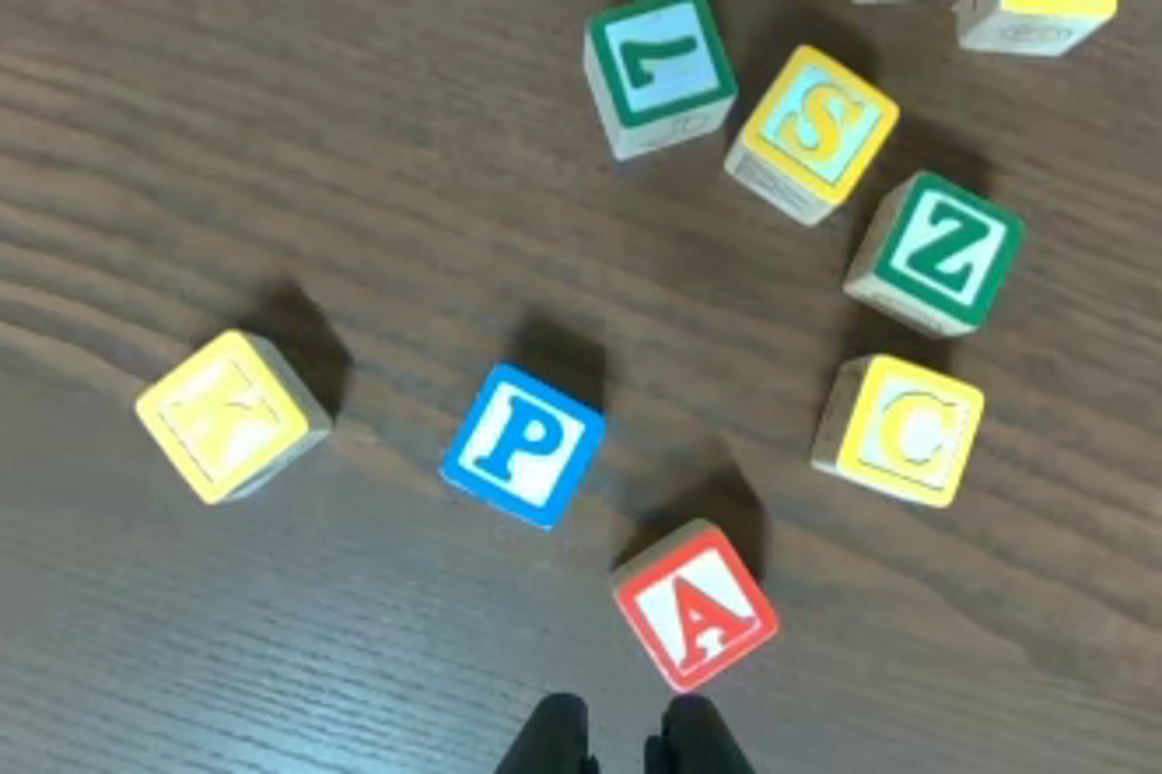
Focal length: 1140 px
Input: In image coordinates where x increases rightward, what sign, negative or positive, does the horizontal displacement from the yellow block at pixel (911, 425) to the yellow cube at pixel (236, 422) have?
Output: negative
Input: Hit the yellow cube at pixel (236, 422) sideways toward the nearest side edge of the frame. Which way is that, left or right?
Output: left
